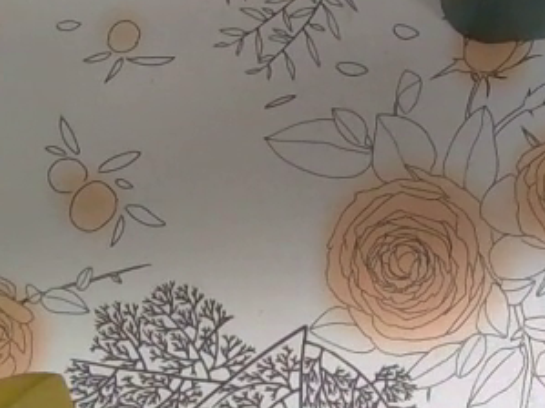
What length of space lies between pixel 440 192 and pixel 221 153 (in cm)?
5.3

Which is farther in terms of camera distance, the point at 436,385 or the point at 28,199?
the point at 28,199

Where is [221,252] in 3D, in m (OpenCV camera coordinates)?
(-0.012, 0.011, 0.176)

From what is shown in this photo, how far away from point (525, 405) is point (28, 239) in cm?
12.6

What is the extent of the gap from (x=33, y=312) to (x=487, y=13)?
12.9cm

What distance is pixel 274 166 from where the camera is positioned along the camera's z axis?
0.17 meters

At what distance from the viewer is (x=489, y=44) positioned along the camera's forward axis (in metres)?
0.16

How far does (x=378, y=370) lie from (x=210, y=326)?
0.135 feet

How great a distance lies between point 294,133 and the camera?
0.563ft

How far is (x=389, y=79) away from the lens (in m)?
0.17

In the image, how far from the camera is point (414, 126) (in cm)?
16.5

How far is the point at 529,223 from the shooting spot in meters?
0.16

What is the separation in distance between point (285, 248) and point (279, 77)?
0.135 ft

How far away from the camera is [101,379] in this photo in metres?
0.18

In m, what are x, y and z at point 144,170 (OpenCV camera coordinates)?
(-0.030, -0.009, 0.180)

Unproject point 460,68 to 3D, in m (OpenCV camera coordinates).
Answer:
(0.044, -0.032, 0.163)

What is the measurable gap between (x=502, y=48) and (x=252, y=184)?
68 millimetres

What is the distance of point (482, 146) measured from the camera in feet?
0.53

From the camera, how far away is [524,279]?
0.16 m
